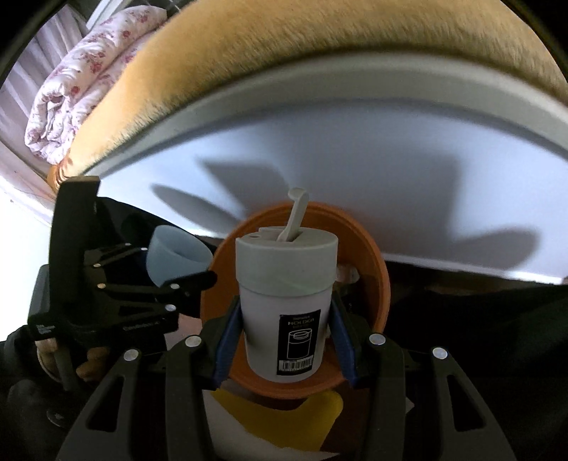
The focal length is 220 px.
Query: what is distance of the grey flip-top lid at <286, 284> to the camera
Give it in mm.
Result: 87 mm.
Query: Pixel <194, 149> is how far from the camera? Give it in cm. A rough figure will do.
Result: 21 cm.
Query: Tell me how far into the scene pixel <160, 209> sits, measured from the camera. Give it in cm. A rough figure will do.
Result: 44 cm.
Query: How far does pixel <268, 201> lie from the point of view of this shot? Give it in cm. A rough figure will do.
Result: 30 cm.
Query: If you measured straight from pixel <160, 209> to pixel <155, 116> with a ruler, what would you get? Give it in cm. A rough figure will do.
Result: 37 cm.
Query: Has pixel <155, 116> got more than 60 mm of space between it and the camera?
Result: Yes.
